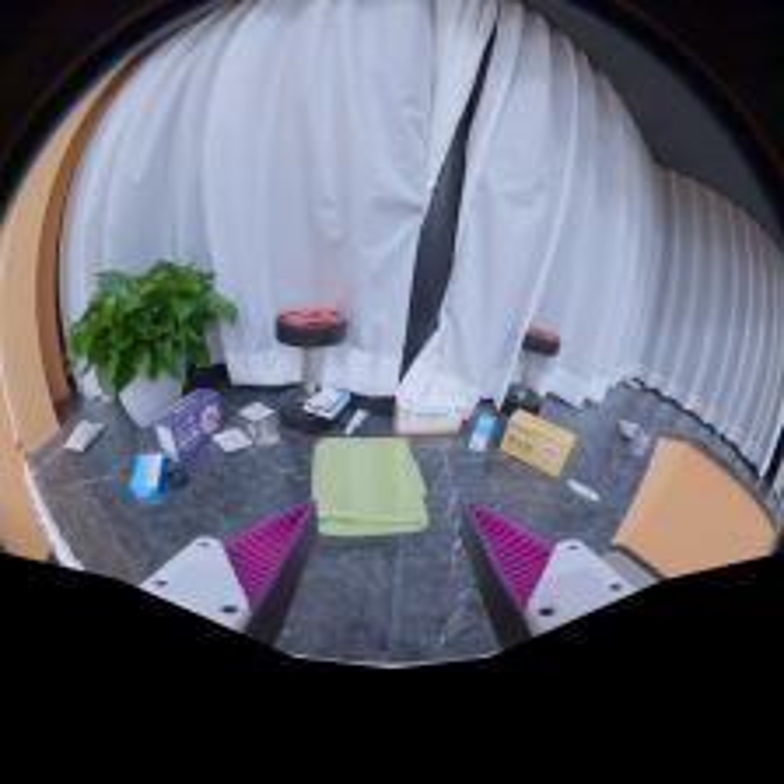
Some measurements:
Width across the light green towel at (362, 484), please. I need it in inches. 7.6 in
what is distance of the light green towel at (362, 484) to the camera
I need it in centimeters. 52.7 cm
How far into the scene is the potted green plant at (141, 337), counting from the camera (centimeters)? 45.0 cm
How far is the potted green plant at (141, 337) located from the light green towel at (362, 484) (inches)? 21.0 in
